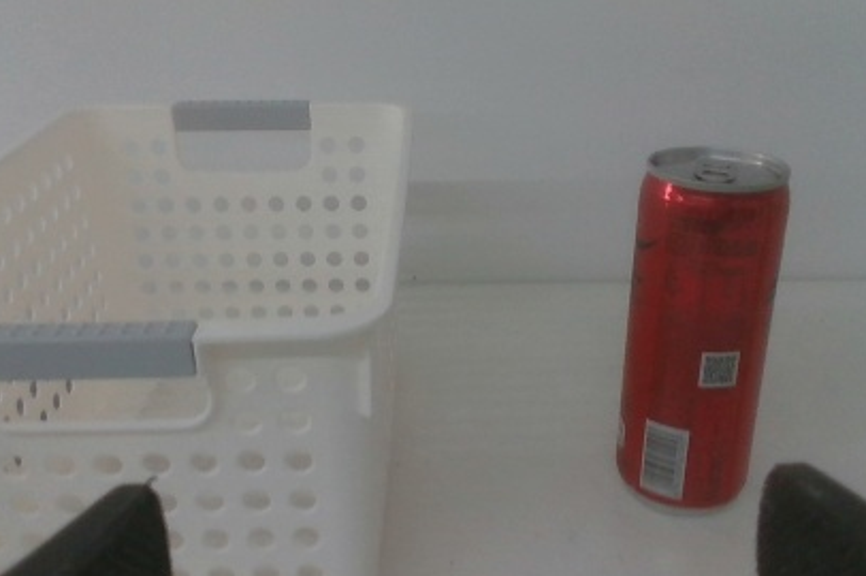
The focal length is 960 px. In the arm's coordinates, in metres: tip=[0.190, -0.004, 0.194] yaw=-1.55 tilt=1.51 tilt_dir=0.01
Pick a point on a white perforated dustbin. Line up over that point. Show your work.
White perforated dustbin: pixel (114, 372)
Where the gripper would land: below the picture
Error right in the picture ≈ -0.091 m
Error up in the picture ≈ 0.141 m
Picture right, in the arm's axes = (cos(yaw), sin(yaw)) = (cos(-1.55), sin(-1.55)) = (0.021, -1.000)
Picture up, in the arm's axes = (-sin(yaw), cos(yaw)) = (1.000, 0.021)
Move = error right × picture right + error up × picture up = -0.091 × (0.021, -1.000) + 0.141 × (1.000, 0.021) = (0.139, 0.094) m
Goal = tip + move = (0.190, -0.004) + (0.139, 0.094) = (0.329, 0.090) m
Length of the move = √(0.139² + 0.094²) = 0.168 m
Lined up before moving (within 0.02 m)? 0.168 ≥ 0.02, so no
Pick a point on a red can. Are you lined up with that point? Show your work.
Red can: pixel (704, 329)
Where the gripper would land: below the picture
Error right in the picture ≈ 0.101 m
Error up in the picture ≈ 0.227 m
Picture right, in the arm's axes = (cos(yaw), sin(yaw)) = (cos(-1.55), sin(-1.55)) = (0.021, -1.000)
Picture up, in the arm's axes = (-sin(yaw), cos(yaw)) = (1.000, 0.021)
Move = error right × picture right + error up × picture up = 0.101 × (0.021, -1.000) + 0.227 × (1.000, 0.021) = (0.229, -0.096) m
Goal = tip + move = (0.190, -0.004) + (0.229, -0.096) = (0.419, -0.100) m
Length of the move = √(0.229² + (-0.096)²) = 0.248 m
Lined up (within 0.02 m)? 0.248 ≥ 0.02, so no
